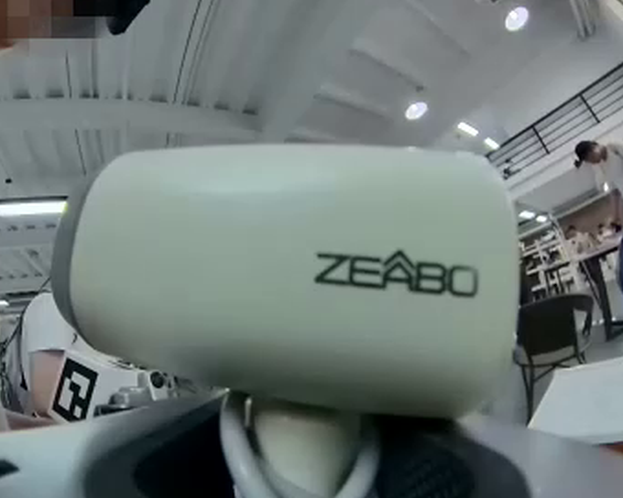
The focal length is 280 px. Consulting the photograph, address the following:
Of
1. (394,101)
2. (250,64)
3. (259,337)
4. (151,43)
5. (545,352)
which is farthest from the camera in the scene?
(394,101)

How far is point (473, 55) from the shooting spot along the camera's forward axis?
525.0 cm

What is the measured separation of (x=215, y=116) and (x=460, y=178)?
2263mm

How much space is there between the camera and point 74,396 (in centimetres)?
20.5

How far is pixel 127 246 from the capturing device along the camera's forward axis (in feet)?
0.207

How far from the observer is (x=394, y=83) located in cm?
609.1

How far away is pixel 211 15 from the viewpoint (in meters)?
1.288

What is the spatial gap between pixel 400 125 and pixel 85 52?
7326mm

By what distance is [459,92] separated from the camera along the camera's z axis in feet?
18.891

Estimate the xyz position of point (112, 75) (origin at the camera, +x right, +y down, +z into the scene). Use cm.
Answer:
(-128.1, -113.1, 139.5)

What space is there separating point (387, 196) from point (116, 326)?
0.079 meters

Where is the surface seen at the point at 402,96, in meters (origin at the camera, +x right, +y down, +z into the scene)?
(2.363, -4.003, 6.532)

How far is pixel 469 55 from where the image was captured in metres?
5.320

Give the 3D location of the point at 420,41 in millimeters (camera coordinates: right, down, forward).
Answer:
(2324, -4453, 4905)

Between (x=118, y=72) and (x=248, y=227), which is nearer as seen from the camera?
(x=248, y=227)

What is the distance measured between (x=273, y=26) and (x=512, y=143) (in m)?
6.085

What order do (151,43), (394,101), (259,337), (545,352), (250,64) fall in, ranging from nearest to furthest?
(259,337)
(545,352)
(151,43)
(250,64)
(394,101)

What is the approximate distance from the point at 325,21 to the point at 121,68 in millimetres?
1294

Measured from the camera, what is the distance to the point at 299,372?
62mm

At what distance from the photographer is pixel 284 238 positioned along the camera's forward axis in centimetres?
6.0

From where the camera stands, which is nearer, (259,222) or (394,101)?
(259,222)

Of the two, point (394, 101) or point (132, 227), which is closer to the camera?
point (132, 227)
